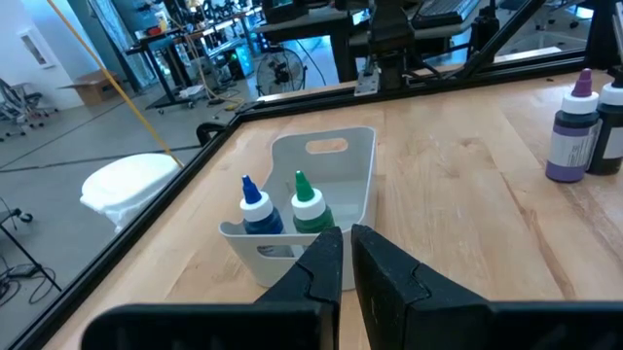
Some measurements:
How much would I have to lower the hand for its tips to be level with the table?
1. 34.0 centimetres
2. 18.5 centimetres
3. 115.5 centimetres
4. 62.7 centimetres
2
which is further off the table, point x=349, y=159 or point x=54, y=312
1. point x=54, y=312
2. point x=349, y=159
2
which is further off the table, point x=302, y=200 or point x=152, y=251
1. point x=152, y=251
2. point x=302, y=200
2
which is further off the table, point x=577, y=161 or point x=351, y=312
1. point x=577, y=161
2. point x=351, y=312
1
